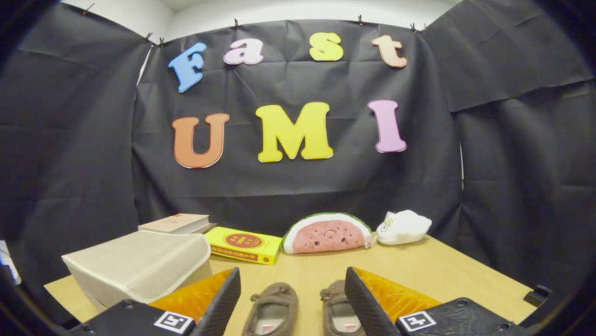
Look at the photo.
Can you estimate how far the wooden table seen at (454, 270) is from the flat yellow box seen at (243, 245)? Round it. 25 in.
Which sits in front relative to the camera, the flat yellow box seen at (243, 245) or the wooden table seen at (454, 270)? The wooden table.
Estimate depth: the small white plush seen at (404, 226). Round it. 25 in.
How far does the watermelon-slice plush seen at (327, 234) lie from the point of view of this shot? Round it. 26 in.
